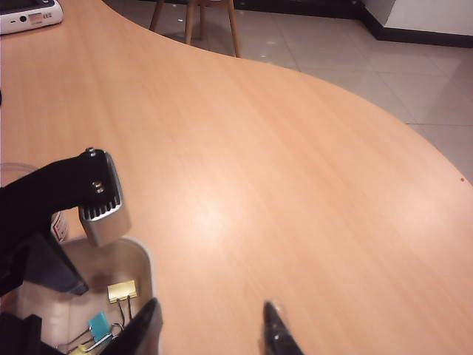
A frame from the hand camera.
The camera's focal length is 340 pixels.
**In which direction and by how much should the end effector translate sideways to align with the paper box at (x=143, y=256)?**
9.1 cm to the left.

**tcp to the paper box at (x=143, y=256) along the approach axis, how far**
17.8 cm.

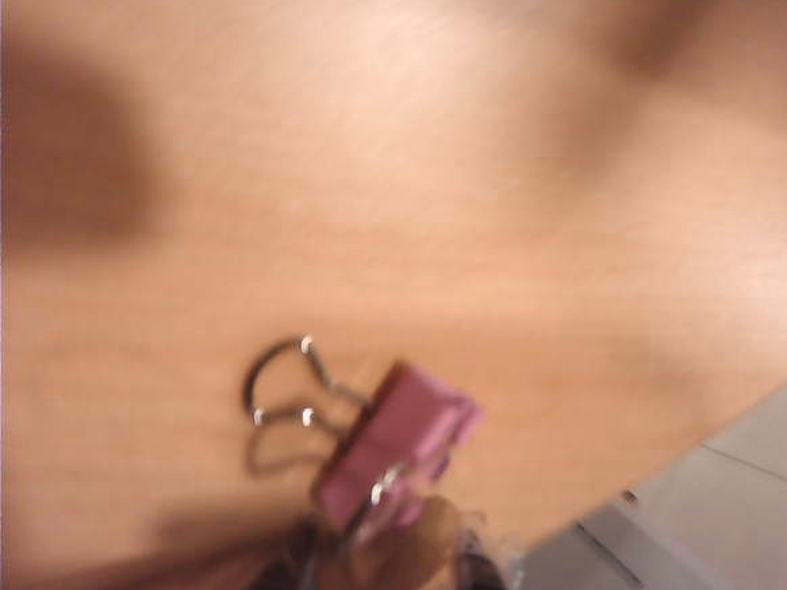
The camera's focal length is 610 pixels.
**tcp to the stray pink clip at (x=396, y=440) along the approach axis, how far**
1.2 cm.

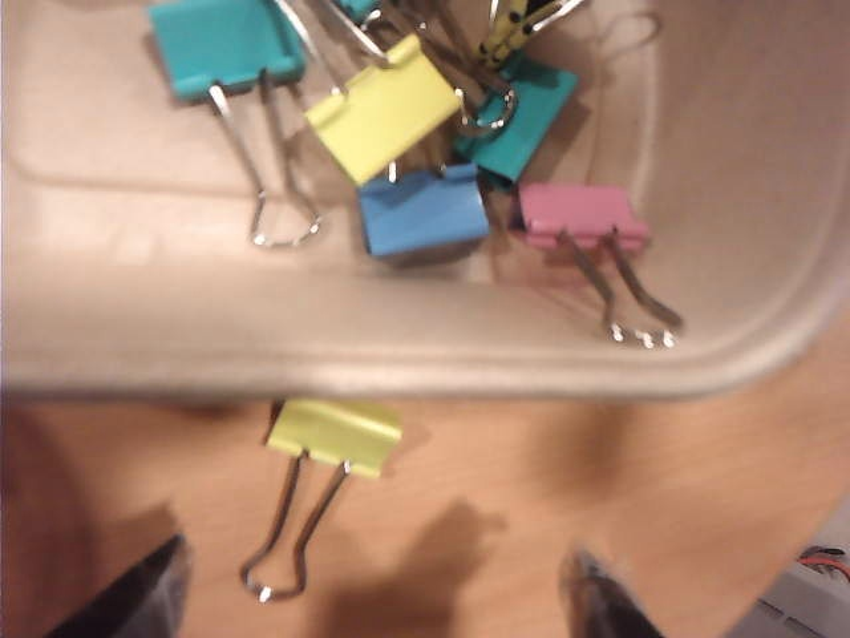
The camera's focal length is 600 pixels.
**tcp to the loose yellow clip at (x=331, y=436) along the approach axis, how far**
3.9 cm.

